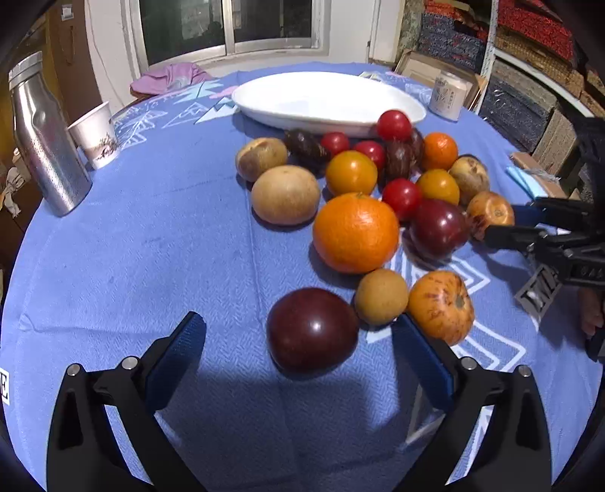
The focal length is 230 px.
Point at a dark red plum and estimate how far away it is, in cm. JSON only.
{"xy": [311, 329], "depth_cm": 8.3}
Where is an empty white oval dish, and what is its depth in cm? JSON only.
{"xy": [324, 100], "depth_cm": 29.7}
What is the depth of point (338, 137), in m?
0.191
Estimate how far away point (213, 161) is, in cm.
20.7
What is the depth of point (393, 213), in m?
0.119
